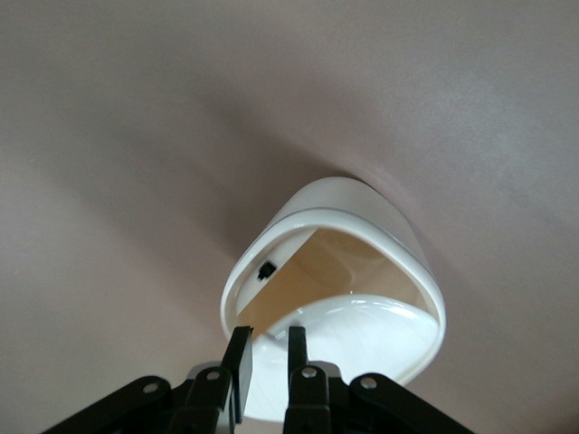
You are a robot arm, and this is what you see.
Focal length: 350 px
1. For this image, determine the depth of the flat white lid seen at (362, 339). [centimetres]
21.4 cm
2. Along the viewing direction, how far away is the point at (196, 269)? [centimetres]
38.6 cm
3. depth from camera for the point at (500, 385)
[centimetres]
35.8 cm
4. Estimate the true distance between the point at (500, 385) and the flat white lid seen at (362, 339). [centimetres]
24.5 cm
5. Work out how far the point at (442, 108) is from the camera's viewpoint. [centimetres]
28.5 cm
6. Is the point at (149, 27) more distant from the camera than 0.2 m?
Yep
